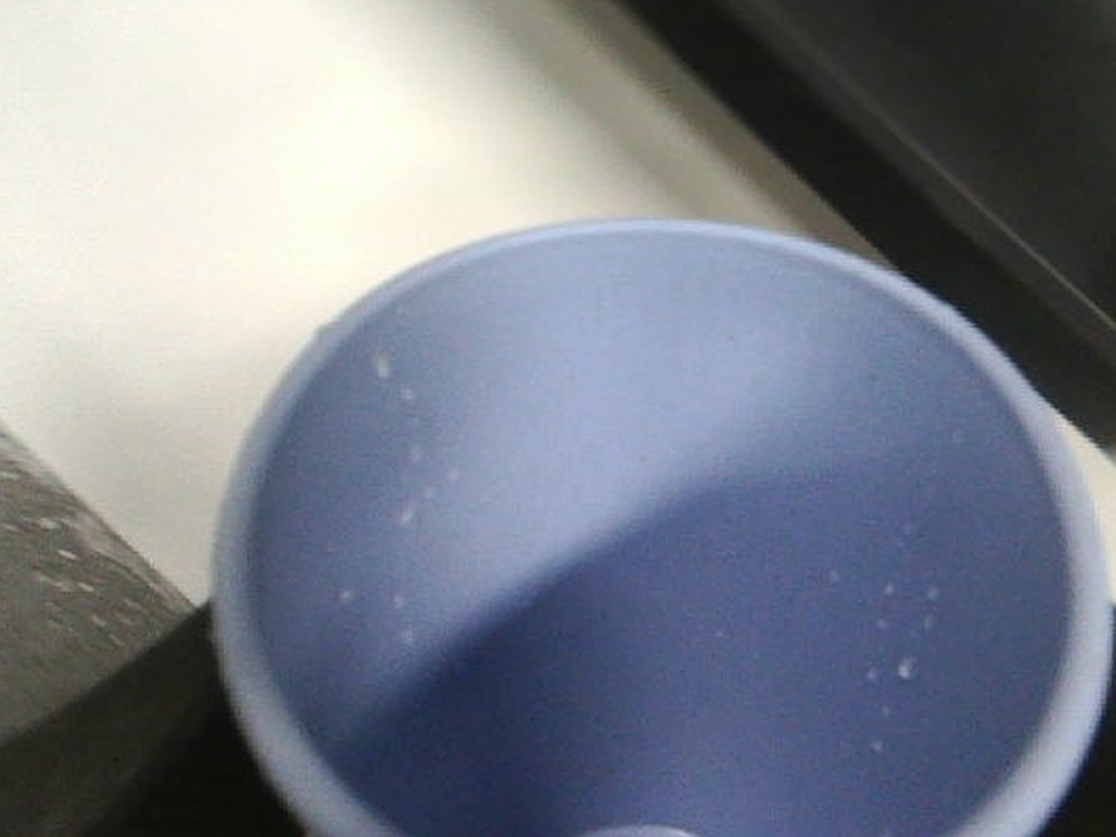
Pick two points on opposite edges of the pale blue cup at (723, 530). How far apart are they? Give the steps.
Actual size ≈ 8.1 cm
Edges: (218, 530), (1098, 530)
Apparent size = 1098 - 218 = 880 px
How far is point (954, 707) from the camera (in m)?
0.099
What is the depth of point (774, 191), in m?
0.296
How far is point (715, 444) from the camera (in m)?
0.140
